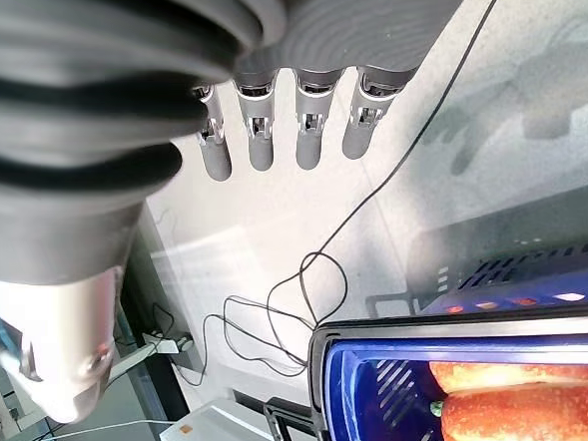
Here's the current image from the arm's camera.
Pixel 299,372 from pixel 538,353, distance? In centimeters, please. 72.4 cm
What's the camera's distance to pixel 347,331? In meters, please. 0.290 m
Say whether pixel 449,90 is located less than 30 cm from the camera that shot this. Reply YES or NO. NO
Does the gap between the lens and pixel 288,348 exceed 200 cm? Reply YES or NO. NO
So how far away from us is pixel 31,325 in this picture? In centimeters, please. 8.6 cm
